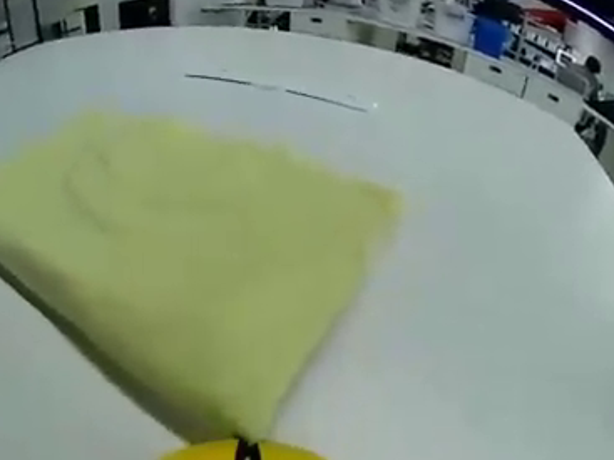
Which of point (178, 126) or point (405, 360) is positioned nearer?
point (405, 360)

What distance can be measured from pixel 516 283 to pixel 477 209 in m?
0.084

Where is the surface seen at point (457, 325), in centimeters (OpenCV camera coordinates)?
(8.6, 5.0, 18.0)

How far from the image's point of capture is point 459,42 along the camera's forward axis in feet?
6.197

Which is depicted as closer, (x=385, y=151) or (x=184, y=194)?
(x=184, y=194)

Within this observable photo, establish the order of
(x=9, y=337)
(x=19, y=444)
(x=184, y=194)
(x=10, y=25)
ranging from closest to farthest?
(x=19, y=444)
(x=9, y=337)
(x=184, y=194)
(x=10, y=25)

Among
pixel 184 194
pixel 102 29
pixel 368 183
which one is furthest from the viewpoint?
pixel 102 29

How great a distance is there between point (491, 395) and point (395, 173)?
0.203 meters

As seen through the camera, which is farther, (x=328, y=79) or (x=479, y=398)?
(x=328, y=79)

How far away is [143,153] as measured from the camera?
0.266 metres

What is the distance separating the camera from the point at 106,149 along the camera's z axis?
27.0cm

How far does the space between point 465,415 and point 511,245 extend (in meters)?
0.160

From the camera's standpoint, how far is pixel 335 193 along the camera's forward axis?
9.62 inches

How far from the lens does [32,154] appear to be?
271mm

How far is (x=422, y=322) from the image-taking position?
17.8 centimetres

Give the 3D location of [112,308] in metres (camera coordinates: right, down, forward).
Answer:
(-0.092, 0.036, 0.146)

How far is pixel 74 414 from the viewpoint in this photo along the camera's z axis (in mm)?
109

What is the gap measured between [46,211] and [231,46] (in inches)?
26.53

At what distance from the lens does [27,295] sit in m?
0.152

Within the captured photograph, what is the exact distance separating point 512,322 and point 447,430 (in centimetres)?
9.1

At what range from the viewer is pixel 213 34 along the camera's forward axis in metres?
0.896

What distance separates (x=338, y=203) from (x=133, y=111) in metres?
0.296

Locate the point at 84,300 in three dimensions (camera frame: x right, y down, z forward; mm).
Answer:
(-111, 34, 149)
